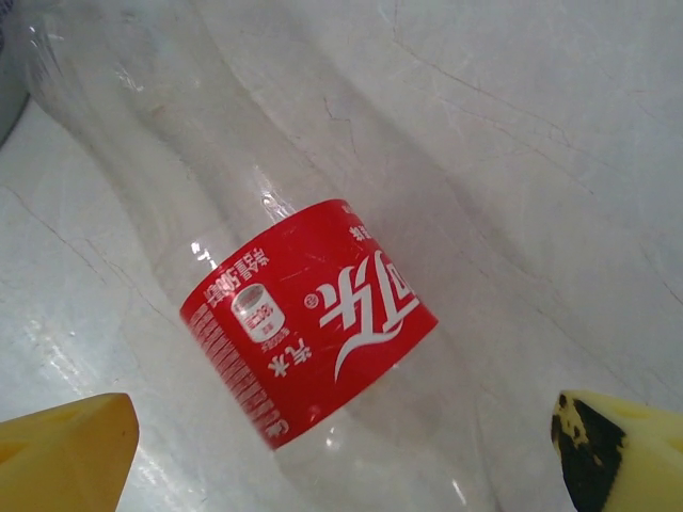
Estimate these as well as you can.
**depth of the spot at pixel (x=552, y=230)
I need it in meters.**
About 0.155 m.

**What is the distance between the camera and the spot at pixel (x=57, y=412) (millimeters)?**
It's roughly 81 mm from the lens.

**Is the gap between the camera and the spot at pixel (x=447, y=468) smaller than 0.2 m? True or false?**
true

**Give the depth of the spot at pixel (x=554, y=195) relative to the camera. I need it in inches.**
Approximately 6.1 in.

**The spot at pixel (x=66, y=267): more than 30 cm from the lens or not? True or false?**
false

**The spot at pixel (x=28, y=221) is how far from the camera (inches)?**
Roughly 7.1 in.

